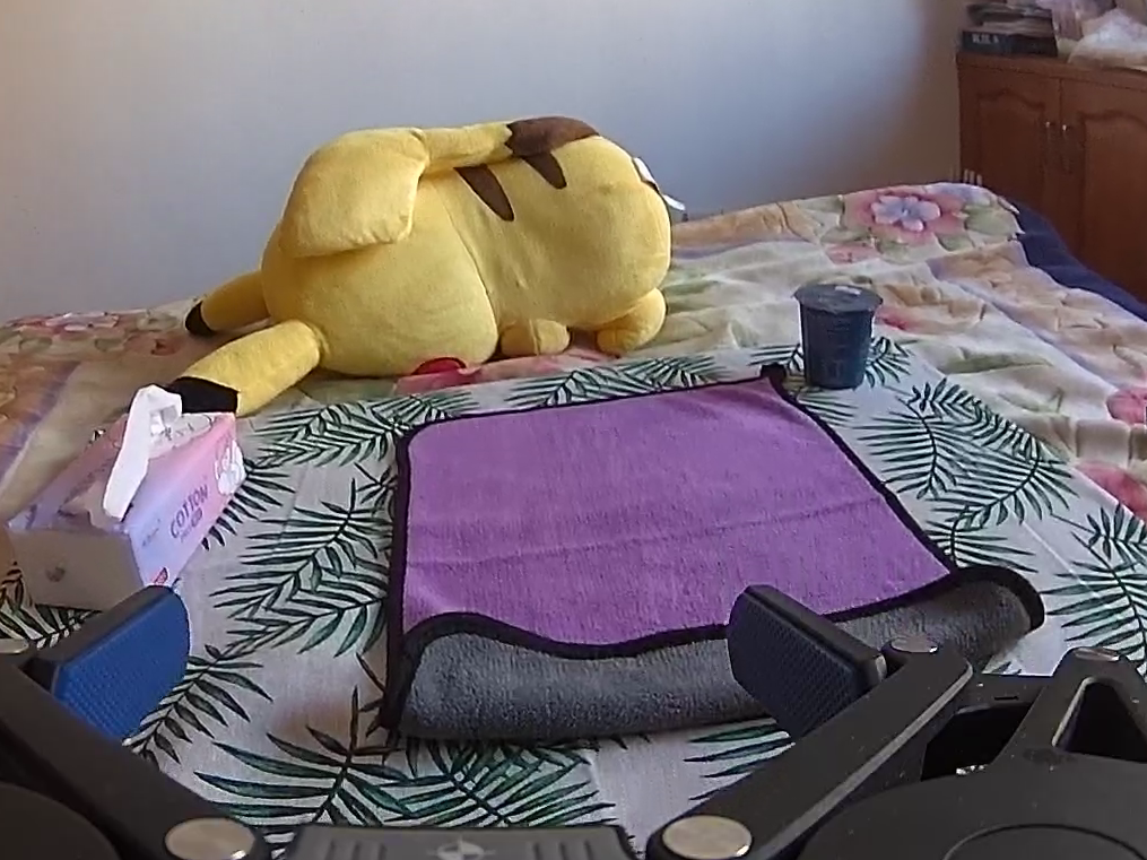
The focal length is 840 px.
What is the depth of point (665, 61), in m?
1.677
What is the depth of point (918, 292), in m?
0.813
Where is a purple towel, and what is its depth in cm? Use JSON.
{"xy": [639, 510], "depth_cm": 47.4}
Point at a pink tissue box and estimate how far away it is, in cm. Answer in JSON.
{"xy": [141, 510], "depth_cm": 43.2}
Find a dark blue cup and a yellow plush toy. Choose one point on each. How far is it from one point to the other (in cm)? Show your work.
Dark blue cup: pixel (836, 335), depth ≈ 58.2 cm
Yellow plush toy: pixel (469, 261), depth ≈ 75.4 cm
Difference in the image plane ≈ 28.3 cm
Depth difference = 75.4 − 58.2 = 17.2 cm
Distance = √(difference in the image plane² + depth difference²) = √(28.3² + 17.2²) = 33.1 cm
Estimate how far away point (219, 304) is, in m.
0.894
